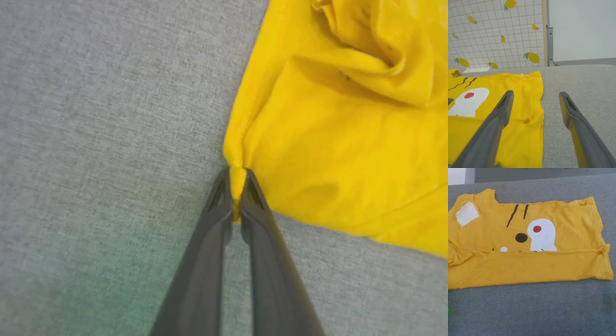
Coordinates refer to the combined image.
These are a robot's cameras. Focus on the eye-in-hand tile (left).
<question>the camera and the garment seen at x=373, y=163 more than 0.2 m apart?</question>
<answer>no</answer>
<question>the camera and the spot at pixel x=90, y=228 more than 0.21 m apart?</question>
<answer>no</answer>
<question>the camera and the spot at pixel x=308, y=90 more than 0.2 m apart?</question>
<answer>no</answer>
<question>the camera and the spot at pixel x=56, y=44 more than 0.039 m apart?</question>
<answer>yes</answer>
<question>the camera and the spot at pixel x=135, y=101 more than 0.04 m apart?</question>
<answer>yes</answer>
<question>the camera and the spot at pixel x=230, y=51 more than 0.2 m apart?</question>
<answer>no</answer>
